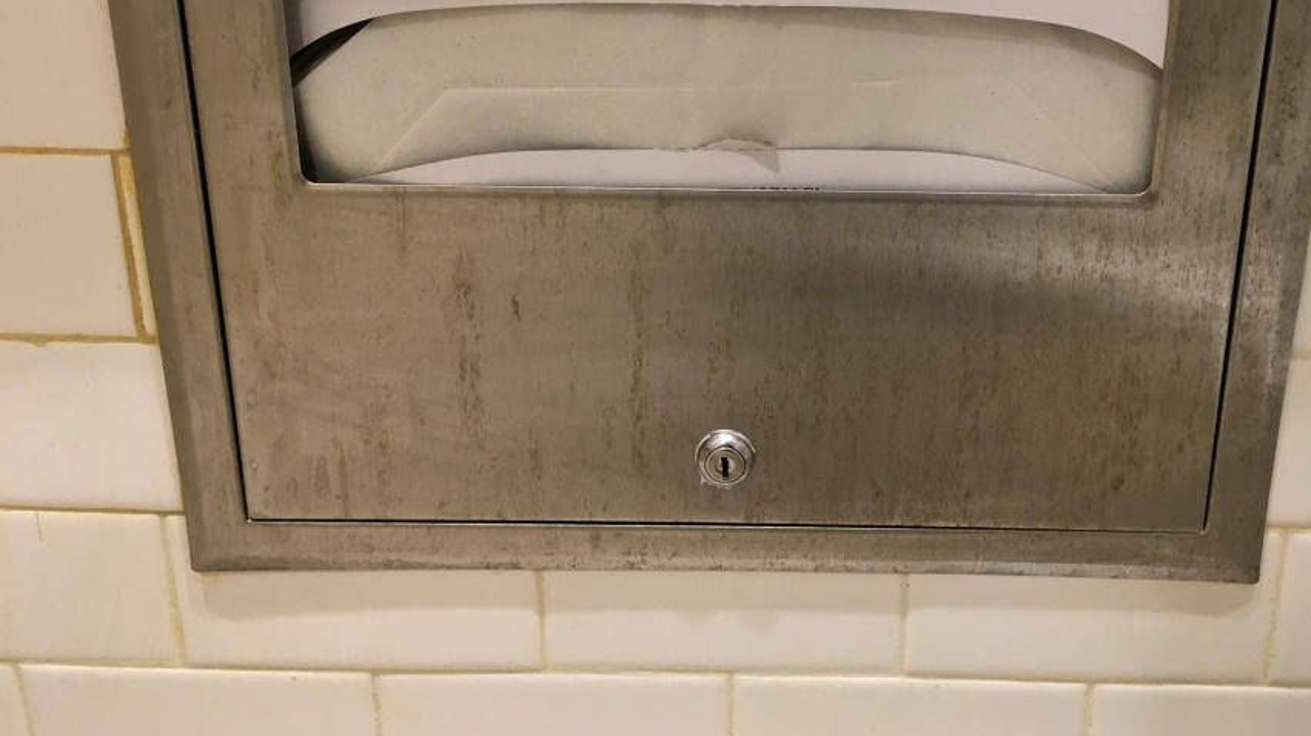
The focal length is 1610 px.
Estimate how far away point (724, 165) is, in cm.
59.8
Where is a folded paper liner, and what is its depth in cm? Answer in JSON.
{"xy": [727, 90], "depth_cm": 58.9}
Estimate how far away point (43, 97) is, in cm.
59.9
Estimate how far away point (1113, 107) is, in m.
0.589
